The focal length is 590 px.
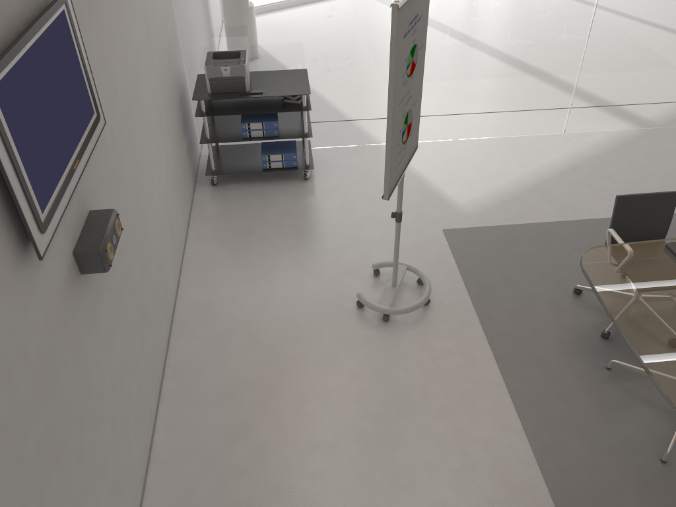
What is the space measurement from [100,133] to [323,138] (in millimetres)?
3429

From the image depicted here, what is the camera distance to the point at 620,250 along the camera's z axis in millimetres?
3422

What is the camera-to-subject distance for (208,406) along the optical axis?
11.4 ft

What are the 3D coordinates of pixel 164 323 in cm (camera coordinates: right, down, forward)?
(-113, 45, 382)

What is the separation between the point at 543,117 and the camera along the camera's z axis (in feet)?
19.6

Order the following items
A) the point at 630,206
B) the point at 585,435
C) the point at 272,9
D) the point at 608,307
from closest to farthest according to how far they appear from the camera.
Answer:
the point at 608,307
the point at 585,435
the point at 630,206
the point at 272,9

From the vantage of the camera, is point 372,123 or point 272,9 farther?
point 372,123

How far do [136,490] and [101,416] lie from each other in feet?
2.14

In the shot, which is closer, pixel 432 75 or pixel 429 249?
pixel 429 249

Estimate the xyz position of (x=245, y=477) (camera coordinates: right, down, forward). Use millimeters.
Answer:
(-489, 1191, 3111)

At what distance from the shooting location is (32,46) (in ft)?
6.47

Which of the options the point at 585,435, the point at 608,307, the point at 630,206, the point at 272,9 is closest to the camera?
the point at 608,307

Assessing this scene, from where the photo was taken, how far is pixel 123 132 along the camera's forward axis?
3189mm

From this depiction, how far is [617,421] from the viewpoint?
3.35m

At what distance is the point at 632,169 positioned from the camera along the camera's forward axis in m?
5.53

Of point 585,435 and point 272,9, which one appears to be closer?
point 585,435

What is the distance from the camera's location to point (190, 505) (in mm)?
2996

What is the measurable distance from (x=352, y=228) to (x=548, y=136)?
2.58 m

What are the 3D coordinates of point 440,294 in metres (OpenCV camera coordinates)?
(0.74, 0.30, 4.21)

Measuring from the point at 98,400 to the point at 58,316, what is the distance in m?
0.53

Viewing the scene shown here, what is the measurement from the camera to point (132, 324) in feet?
10.1

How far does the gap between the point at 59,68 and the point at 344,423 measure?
91.0 inches

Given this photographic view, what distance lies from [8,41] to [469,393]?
9.53 ft
